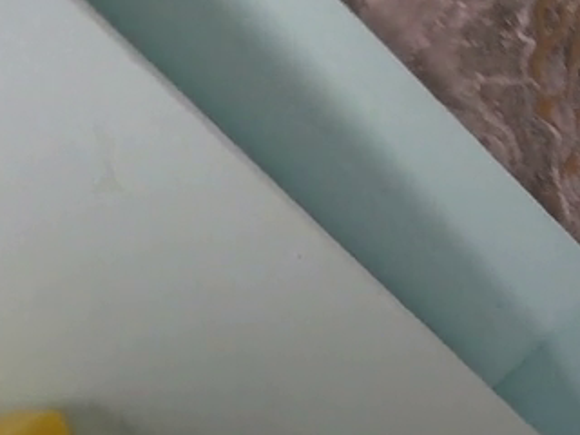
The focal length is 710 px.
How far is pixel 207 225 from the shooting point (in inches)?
3.94

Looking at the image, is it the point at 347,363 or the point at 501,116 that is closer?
the point at 347,363

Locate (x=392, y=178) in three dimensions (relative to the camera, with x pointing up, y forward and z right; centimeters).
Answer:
(0.8, 14.4, 2.1)

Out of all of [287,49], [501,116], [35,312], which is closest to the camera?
[35,312]

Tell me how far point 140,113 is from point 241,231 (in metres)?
0.021

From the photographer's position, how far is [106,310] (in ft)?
0.323

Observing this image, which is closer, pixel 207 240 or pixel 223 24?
pixel 207 240

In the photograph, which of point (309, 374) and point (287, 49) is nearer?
point (309, 374)

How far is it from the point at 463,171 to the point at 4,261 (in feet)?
0.294

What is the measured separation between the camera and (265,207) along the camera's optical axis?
0.101 metres

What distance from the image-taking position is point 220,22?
14.0 centimetres

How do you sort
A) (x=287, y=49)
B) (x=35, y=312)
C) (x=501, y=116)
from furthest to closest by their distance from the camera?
1. (x=501, y=116)
2. (x=287, y=49)
3. (x=35, y=312)

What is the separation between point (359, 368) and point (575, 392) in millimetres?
66

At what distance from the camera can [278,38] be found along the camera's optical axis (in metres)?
0.139

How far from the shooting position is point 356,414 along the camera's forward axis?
0.105m

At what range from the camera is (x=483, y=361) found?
155mm

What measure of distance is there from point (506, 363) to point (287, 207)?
80 mm

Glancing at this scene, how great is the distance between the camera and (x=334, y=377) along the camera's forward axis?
0.104m

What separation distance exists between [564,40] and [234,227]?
0.112m

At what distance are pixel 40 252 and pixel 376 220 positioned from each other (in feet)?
0.233

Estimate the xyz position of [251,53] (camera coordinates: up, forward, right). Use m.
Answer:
(0.033, 0.140, -0.008)

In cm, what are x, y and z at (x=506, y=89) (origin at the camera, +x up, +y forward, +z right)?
(3.1, 16.5, 5.2)

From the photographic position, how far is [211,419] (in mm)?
101
